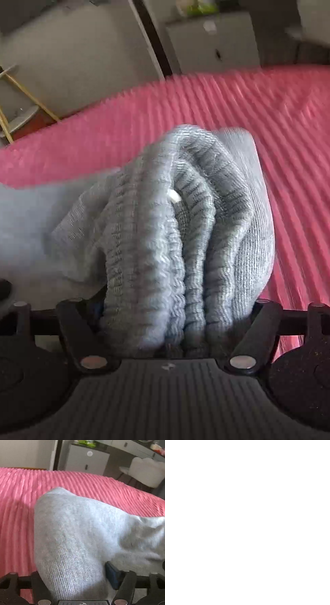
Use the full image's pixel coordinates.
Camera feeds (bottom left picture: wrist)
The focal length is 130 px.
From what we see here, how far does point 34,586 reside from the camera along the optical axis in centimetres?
7.3

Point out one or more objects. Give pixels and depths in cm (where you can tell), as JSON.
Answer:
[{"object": "grey dresser", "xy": [87, 459], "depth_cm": 118.5}, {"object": "grey pants", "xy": [82, 537]}, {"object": "white chair", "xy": [149, 471], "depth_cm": 107.7}]

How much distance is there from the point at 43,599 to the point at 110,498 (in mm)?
328

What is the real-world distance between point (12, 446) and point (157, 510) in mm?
1815

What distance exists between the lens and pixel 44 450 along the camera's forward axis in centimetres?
147.5

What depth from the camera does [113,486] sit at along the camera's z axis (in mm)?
425

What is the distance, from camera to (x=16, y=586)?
0.07 metres

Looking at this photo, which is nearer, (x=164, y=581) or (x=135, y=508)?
(x=164, y=581)

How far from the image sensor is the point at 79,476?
0.42m

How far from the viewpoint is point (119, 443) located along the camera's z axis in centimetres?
110.9

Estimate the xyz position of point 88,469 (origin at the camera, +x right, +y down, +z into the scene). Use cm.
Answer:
(6.1, -53.5, 124.5)

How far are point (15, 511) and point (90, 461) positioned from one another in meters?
1.15

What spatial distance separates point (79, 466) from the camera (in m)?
1.22

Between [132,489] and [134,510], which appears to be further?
[132,489]

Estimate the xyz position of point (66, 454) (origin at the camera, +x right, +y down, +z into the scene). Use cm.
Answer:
(-17.1, -73.1, 127.1)

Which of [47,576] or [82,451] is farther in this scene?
[82,451]

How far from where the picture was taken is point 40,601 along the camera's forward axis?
0.195 feet

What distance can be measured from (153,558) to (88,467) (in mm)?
1230
